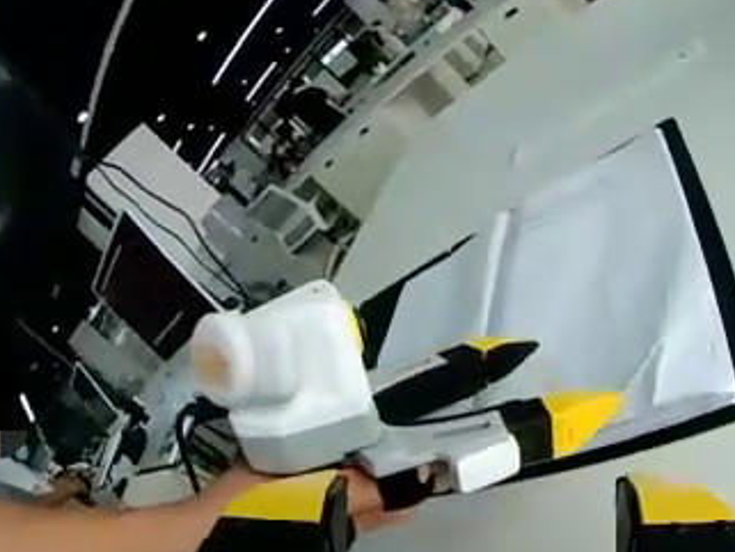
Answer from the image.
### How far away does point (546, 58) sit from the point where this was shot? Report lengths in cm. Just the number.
85.0

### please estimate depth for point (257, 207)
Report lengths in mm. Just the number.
3634

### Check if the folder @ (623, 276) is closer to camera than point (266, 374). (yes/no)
No

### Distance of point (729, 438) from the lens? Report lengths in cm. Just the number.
17.3

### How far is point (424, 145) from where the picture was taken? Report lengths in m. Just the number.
1.111

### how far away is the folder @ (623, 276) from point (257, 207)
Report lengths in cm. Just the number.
352.9

